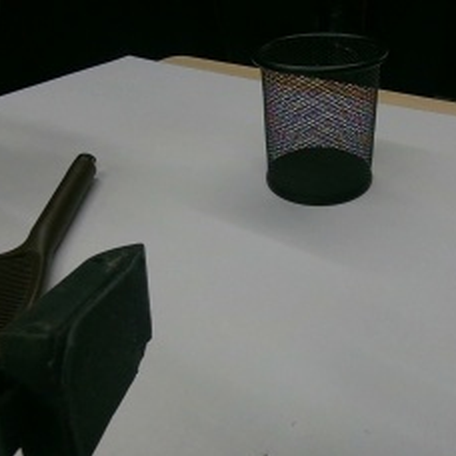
Suppose the comb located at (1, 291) is rotated so it points at the cup. Does it then point left or right in the camera's view?
A: left
B: right
-> B
Counting objects from the left edge of the photo, would the cup be counted before the comb?
A: no
B: yes
-> A
